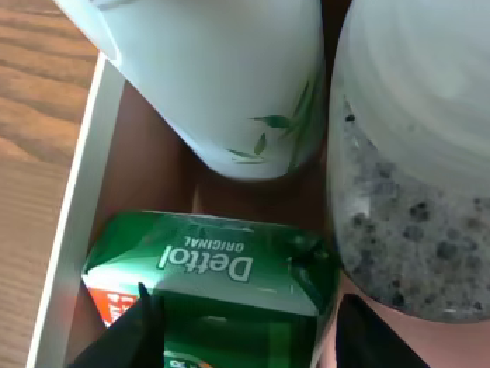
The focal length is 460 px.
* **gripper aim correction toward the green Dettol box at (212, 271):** 7mm left and 14mm up.
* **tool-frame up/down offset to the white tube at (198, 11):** 65mm up.
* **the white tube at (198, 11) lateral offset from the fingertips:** 6mm left.
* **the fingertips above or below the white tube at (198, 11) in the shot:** Below.
